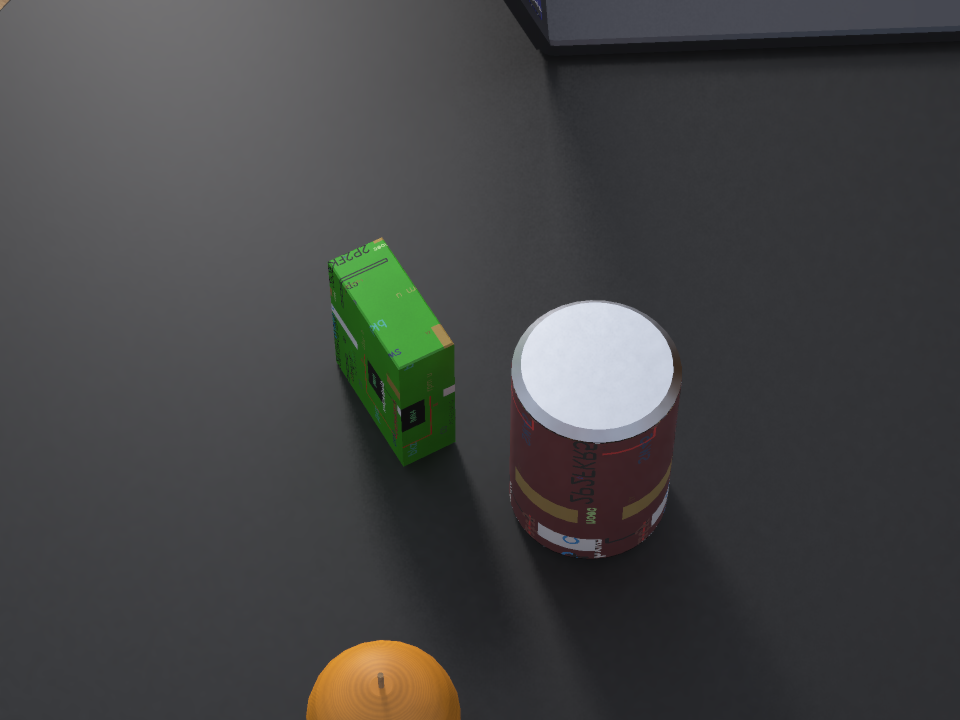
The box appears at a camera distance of 111.3 centimetres.
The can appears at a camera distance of 106.1 centimetres.
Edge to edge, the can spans 7.2 centimetres.
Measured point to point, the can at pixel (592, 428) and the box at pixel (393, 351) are 10.6 centimetres apart.
